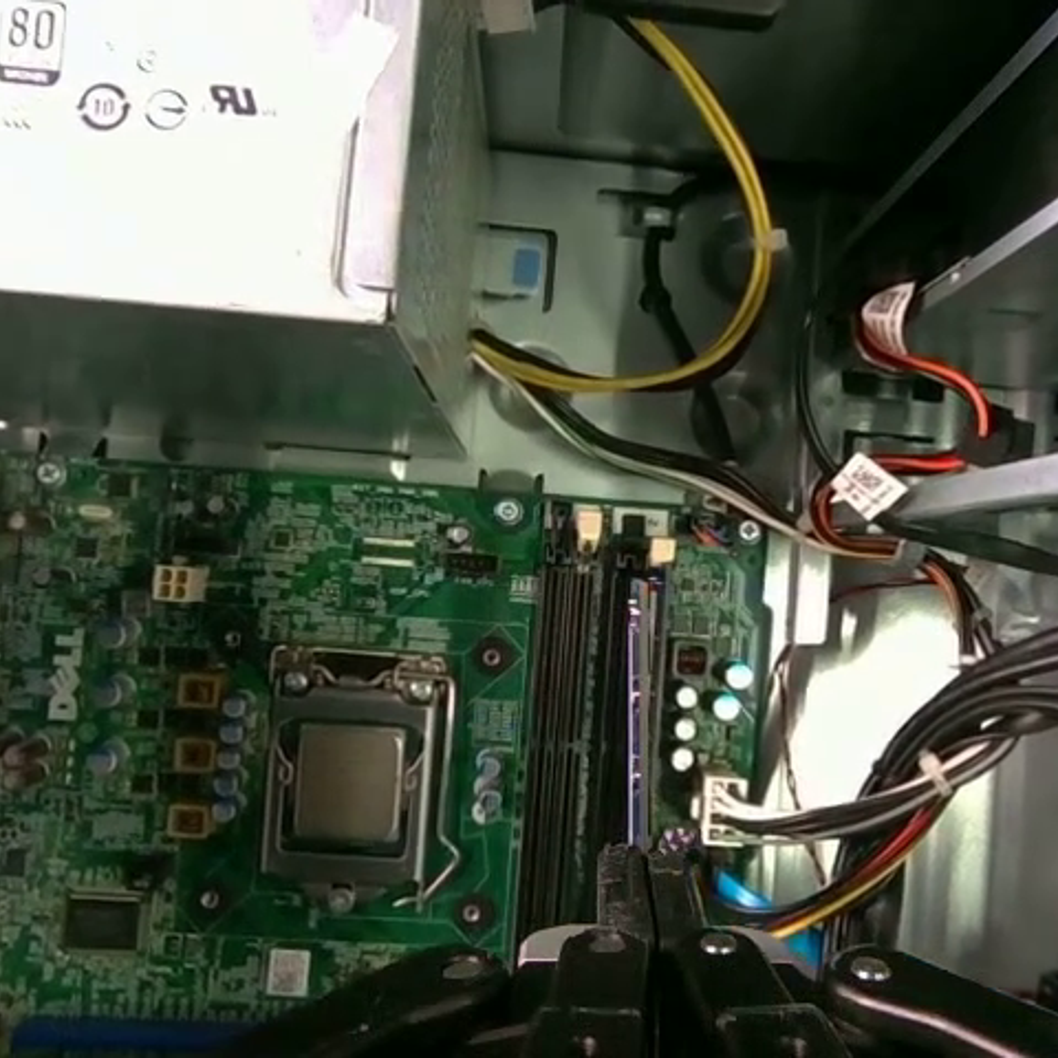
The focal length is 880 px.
The horizontal direction the CPU socket at (362, 721) must move in the image to reach the green circuit board at (126, 902) is left.
The horizontal direction the motherboard at (294, 728) must move in the image to reach the green circuit board at (126, 902) is left.
Toward the green circuit board at (126, 902), the CPU socket at (362, 721) must move in the image in this vertical direction: down.
the on-screen vertical direction for getting the green circuit board at (126, 902) to the motherboard at (294, 728) is up
